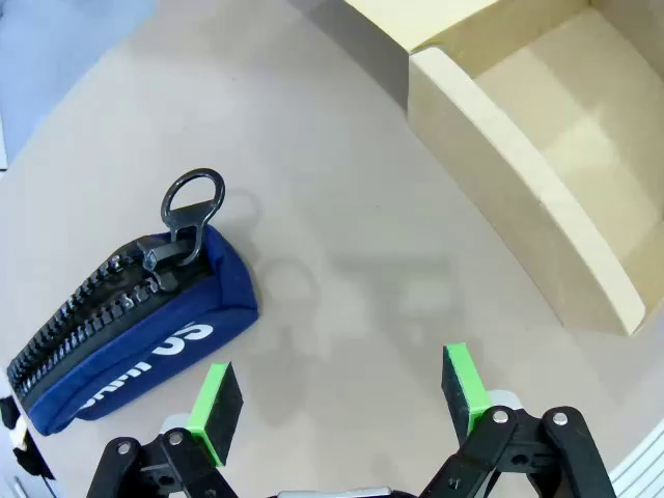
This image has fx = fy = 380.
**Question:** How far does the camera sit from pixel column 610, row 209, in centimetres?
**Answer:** Its depth is about 22.6 centimetres.

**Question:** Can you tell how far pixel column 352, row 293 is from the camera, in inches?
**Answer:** It's about 9.9 inches away.

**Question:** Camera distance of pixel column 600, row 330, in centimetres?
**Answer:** Depth: 17.1 centimetres.

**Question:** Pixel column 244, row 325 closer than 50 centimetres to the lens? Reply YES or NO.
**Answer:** YES.

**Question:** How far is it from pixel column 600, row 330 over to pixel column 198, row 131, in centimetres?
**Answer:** Estimated: 31.7 centimetres.

